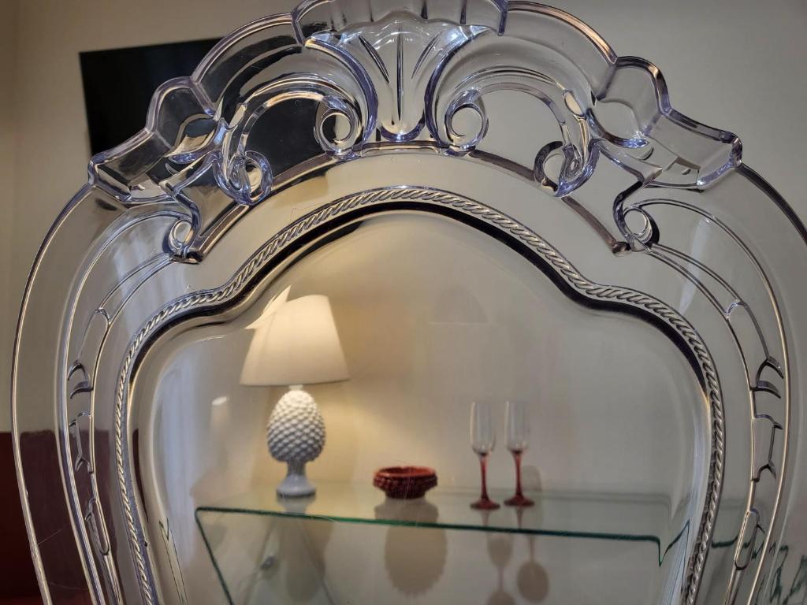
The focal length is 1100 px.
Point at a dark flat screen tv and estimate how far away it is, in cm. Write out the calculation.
Location: (131, 86)
Endpoints: (87, 121), (216, 38)
Span in pixels = √((216 - 87)² + (121 - 38)²) = 153 px
Actual span ≈ 46.7 cm
Depth = focal length · actual span / span in pixels = 1100 · 46.7 / 153 = 335.8 cm
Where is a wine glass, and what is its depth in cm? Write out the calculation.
Location: (482, 447)
Endpoints: (480, 402), (485, 510)
Span in pixels = √((485 - 480)² + (510 - 402)²) = 108 px
Actual span ≈ 22.1 cm
Depth = focal length · actual span / span in pixels = 1100 · 22.1 / 108 = 225.1 cm
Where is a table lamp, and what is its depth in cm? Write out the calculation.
Location: (294, 366)
Endpoints: (288, 289), (294, 497)
Span in pixels = √((294 - 288)² + (497 - 289)²) = 208 px
Actual span ≈ 43.9 cm
Depth = focal length · actual span / span in pixels = 1100 · 43.9 / 208 = 232.2 cm
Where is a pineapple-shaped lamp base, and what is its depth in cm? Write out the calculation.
Location: (295, 439)
Endpoints: (295, 497), (296, 384)
Span in pixels = √((296 - 295)² + (497 - 384)²) = 113 px
Actual span ≈ 23.5 cm
Depth = focal length · actual span / span in pixels = 1100 · 23.5 / 113 = 228.8 cm
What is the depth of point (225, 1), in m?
3.24
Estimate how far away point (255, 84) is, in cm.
216.8
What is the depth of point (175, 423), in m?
2.38
